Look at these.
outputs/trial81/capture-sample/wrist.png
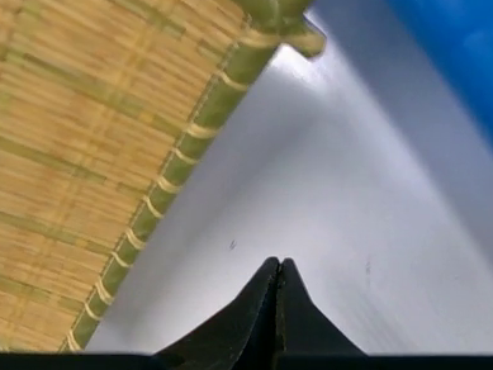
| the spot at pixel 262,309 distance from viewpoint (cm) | 10.1 |
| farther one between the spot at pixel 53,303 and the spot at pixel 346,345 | spot at pixel 53,303 |
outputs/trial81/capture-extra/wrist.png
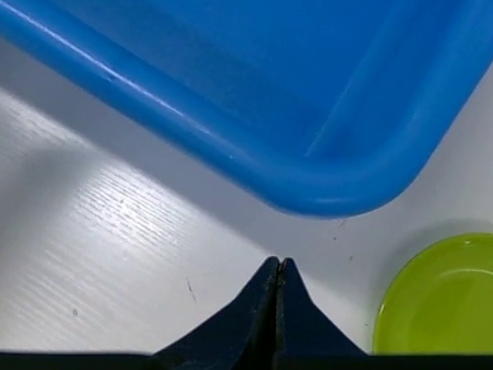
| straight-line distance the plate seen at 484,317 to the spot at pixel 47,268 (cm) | 28.8 |
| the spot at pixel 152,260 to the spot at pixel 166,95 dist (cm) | 15.9 |
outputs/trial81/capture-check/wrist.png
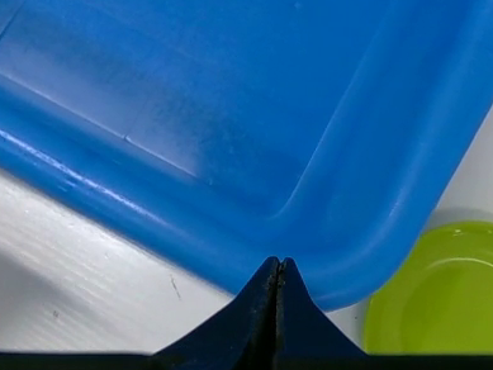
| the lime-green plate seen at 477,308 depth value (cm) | 31.3 |
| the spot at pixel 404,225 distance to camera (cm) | 18.1 |
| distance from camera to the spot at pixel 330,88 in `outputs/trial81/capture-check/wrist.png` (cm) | 34.0 |
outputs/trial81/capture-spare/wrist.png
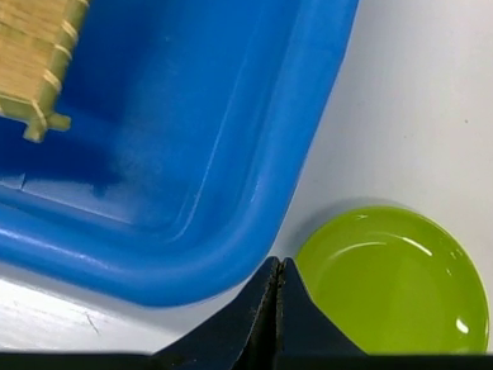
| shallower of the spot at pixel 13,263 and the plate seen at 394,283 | spot at pixel 13,263 |
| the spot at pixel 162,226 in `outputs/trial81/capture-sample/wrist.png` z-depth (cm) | 27.0 |
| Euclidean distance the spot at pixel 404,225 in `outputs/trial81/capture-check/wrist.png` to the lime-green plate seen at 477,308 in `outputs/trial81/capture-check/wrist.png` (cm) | 17.6 |
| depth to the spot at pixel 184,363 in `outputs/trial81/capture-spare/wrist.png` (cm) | 7.3 |
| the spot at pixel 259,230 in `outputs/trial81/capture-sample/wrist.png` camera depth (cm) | 26.1 |
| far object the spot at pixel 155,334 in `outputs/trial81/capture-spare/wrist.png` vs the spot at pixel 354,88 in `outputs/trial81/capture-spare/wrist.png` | spot at pixel 354,88 in `outputs/trial81/capture-spare/wrist.png` |
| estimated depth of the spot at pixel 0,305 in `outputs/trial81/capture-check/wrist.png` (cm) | 30.9 |
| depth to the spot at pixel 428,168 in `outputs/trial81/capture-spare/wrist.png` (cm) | 37.9 |
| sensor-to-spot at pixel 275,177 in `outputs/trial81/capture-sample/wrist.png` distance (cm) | 25.7 |
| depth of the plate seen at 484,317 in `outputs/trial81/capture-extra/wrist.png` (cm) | 31.8 |
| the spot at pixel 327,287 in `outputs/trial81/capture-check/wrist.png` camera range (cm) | 17.6 |
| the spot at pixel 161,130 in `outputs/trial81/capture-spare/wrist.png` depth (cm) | 36.3 |
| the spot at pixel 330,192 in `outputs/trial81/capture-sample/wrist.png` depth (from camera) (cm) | 25.2 |
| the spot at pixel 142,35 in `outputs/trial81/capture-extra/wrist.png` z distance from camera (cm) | 34.8 |
